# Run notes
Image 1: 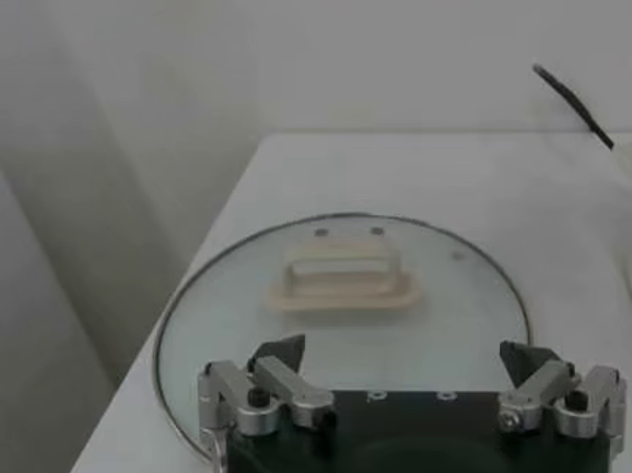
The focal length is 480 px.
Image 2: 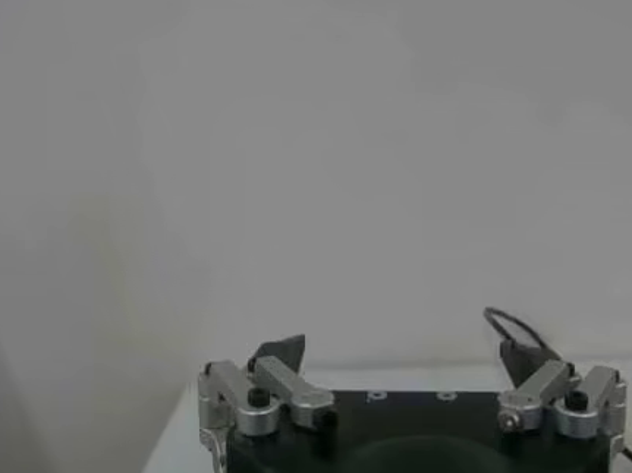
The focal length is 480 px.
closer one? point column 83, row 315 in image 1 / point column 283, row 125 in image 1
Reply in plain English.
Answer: When point column 83, row 315 in image 1 and point column 283, row 125 in image 1 are compared by distance to the camera, the closer is point column 283, row 125 in image 1.
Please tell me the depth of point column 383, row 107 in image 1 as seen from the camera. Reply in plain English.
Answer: Point column 383, row 107 in image 1 lies at roughly 63.4cm from the camera.
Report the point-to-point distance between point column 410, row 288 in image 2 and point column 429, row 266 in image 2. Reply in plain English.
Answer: From point column 410, row 288 in image 2 to point column 429, row 266 in image 2 it is 3.5cm.
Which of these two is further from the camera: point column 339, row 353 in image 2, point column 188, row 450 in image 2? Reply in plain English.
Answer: Between point column 339, row 353 in image 2 and point column 188, row 450 in image 2, the one lying at greater depth is point column 339, row 353 in image 2.
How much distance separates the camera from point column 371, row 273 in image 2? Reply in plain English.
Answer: Point column 371, row 273 in image 2 lies at roughly 55.5cm from the camera.
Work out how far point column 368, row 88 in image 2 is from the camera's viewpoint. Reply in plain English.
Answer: Point column 368, row 88 in image 2 sits 48.7cm from the camera.
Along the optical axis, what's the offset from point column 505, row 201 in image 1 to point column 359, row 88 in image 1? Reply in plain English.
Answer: Point column 359, row 88 in image 1 is more remote from the camera than point column 505, row 201 in image 1 by 12.5cm.
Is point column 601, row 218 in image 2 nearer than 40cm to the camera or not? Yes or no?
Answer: No
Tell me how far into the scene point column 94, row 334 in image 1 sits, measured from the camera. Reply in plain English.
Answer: The camera sees point column 94, row 334 in image 1 at a depth of 95.3cm.
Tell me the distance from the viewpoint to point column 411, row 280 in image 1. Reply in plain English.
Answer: The z-distance from the camera to point column 411, row 280 in image 1 is 36.2cm.
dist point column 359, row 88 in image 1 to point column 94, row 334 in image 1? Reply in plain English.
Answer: As the crow flies, point column 359, row 88 in image 1 to point column 94, row 334 in image 1 is 68.2cm.
